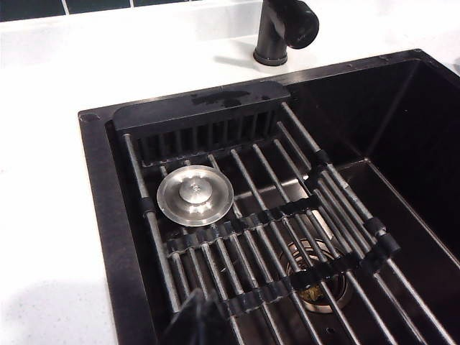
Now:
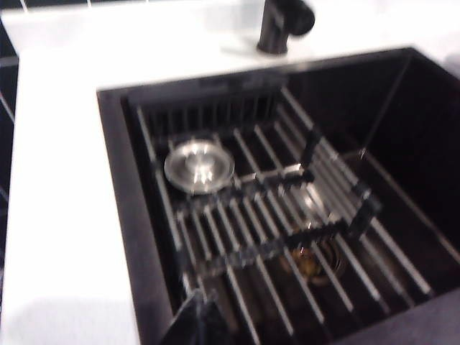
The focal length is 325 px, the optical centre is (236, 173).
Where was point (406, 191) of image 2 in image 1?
[413, 202]
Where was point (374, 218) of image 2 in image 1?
[390, 257]
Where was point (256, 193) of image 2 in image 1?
[259, 224]
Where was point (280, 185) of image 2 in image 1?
[284, 216]
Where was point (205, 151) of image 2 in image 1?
[201, 178]
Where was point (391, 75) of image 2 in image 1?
[398, 80]
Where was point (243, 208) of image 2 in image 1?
[244, 240]
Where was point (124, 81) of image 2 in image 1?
[109, 100]
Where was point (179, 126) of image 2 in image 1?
[171, 149]
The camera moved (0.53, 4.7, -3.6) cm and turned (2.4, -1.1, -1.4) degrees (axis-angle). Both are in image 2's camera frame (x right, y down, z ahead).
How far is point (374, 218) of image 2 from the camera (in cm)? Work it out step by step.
Match in image 1: (390, 257)
Lens distortion: small
With the camera's turn undone = (390, 257) rotated by (-2.4, 1.1, 1.4) degrees = (397, 276)
Shift in y = 276 - 218 = 58 px
Pixels from centre = 276 - 173 = 103 px
Depth = (focal length * move down - pixels from centre * move ahead) / shift = (325 * 4.7 - 103 * (-3.6)) / 58 = (1527.5 - (-370.8)) / 58 = 1898.3 / 58 = 32.7 cm
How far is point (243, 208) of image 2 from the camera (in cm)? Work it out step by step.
Match in image 1: (244, 240)
Lens distortion: small
With the camera's turn undone = (244, 240) rotated by (-2.4, 1.1, 1.4) degrees = (249, 255)
Shift in y = 255 - 208 = 47 px
Pixels from centre = 255 - 173 = 82 px
Depth = (focal length * move down - pixels from centre * move ahead) / shift = (325 * 4.7 - 82 * (-3.6)) / 47 = (1527.5 - (-295.2)) / 47 = 1822.7 / 47 = 38.8 cm
